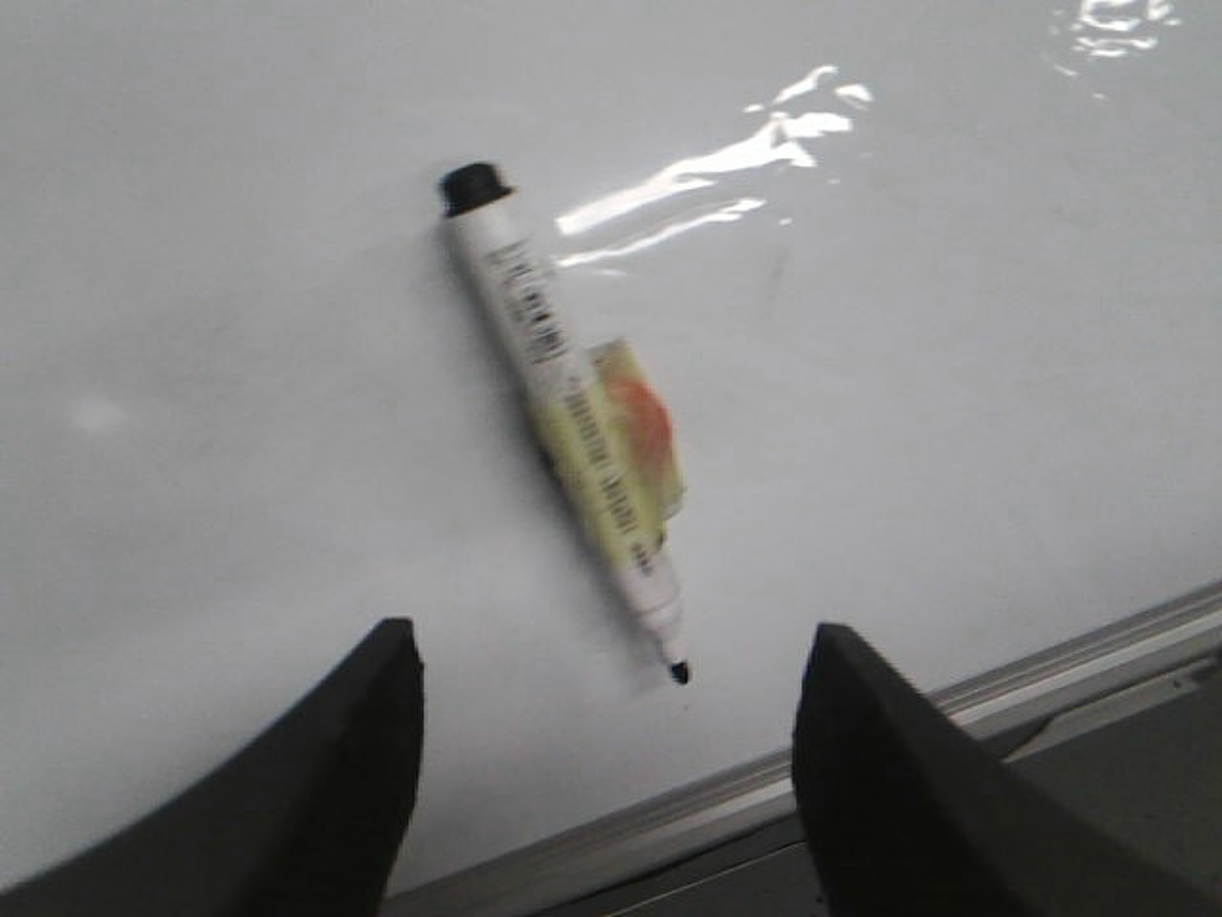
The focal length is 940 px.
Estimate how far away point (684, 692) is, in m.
0.253
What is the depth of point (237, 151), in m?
0.198
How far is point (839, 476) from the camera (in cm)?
24.0
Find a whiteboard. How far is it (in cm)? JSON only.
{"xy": [898, 243], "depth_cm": 22.3}
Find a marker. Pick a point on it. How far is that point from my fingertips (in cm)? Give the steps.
Where the fingertips would meet: at (609, 688), depth ≈ 11.6 cm
Marker: at (562, 386), depth ≈ 19.3 cm
Ahead = object depth - fingertip depth = 19.3 - 11.6 = 7.7 cm
Right of the fingertips ≈ -1.0 cm
Down from the fingertips ≈ -4.0 cm
Straight-line distance = √(ahead² + right² + down²) = √(7.7² + (-1.0)² + (-4.0)²) = 8.7 cm
